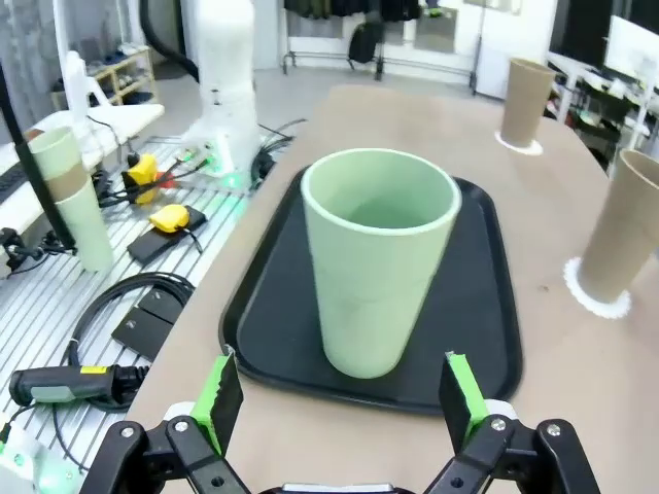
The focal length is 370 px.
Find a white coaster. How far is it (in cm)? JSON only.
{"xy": [616, 309], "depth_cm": 33.4}
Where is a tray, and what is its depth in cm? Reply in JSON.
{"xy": [271, 326], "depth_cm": 32.4}
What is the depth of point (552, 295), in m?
0.352
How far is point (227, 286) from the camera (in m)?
0.360
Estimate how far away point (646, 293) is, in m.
0.351
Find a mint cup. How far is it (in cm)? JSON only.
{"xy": [381, 206], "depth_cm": 25.2}
